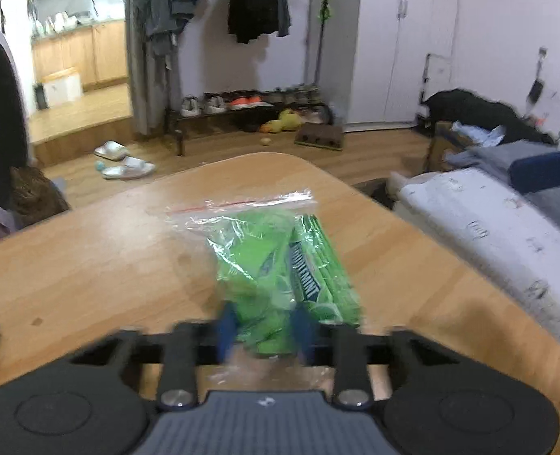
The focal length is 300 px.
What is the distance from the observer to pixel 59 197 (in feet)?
2.802

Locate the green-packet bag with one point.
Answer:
(269, 258)

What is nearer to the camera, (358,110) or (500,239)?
(500,239)

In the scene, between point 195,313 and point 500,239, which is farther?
point 500,239

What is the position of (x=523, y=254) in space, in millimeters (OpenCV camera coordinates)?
(382, 38, 356)

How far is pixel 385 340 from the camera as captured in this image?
8.8 cm

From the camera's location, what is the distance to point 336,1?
1.524 m

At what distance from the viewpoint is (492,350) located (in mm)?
152

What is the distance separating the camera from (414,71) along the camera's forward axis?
1901mm

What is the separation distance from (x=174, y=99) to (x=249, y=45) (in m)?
0.633

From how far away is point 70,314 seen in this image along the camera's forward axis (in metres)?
0.154

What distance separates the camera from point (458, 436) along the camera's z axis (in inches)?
1.72

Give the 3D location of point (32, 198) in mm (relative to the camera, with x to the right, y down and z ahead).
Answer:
(-765, -99, 702)

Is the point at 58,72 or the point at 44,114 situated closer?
the point at 44,114

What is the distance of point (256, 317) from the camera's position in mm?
138

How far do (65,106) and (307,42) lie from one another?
2.148 m

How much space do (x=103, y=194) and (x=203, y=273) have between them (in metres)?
1.283

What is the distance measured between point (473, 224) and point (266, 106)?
1.588 metres
